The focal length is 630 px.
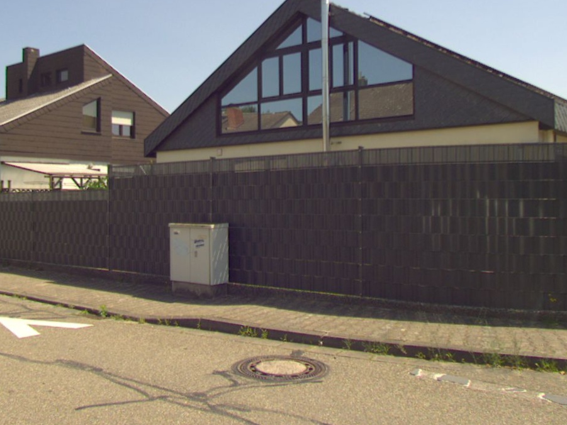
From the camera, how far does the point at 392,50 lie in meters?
15.2

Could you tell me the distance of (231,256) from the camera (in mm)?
9146

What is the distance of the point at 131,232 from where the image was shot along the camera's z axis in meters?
10.6

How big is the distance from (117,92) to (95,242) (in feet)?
61.5

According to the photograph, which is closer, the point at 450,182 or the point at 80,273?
the point at 450,182

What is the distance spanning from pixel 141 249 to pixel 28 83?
71.4 feet

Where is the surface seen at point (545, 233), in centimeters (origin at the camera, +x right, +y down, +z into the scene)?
(280, 21, 719)

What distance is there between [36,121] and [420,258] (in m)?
19.7

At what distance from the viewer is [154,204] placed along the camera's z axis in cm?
1021

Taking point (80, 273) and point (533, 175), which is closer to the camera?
point (533, 175)

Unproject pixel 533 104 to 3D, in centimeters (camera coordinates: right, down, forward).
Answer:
(496, -213, 1315)

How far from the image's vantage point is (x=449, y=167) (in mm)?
7477

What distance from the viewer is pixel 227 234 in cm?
908

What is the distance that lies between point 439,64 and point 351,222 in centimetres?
747

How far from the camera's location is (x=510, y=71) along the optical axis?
1344 centimetres

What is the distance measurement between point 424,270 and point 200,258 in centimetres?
313

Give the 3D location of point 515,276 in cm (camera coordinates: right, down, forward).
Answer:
(254, 69, 734)

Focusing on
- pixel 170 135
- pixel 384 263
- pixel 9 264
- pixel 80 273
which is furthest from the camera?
pixel 170 135

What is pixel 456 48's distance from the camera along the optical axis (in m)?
14.1

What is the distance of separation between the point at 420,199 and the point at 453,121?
7315mm

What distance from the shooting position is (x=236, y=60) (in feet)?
58.1

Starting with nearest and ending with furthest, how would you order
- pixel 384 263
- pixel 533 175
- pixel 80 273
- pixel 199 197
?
pixel 533 175 → pixel 384 263 → pixel 199 197 → pixel 80 273

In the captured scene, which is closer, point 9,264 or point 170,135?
point 9,264
